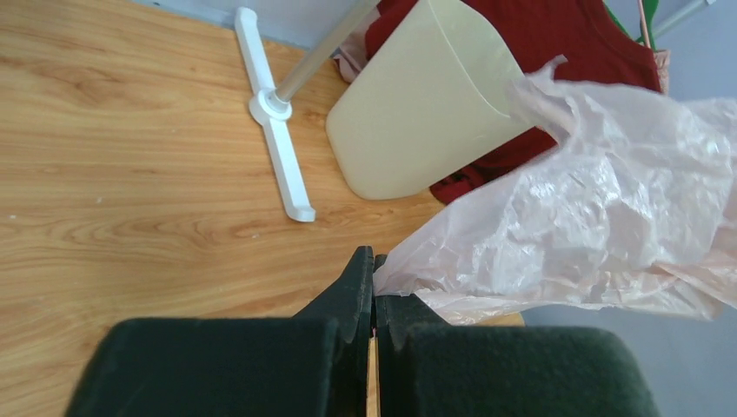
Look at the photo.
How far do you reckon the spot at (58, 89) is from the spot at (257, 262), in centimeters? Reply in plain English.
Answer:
Straight line: 28.0 cm.
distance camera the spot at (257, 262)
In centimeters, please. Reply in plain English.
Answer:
45.5 cm or so.
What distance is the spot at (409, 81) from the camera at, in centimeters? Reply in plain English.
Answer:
Depth: 48.4 cm.
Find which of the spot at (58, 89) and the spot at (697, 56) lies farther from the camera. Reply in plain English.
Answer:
The spot at (697, 56).
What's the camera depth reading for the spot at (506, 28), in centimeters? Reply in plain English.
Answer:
Maybe 58.1 cm.
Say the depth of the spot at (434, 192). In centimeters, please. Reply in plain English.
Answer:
It's roughly 76.0 cm from the lens.
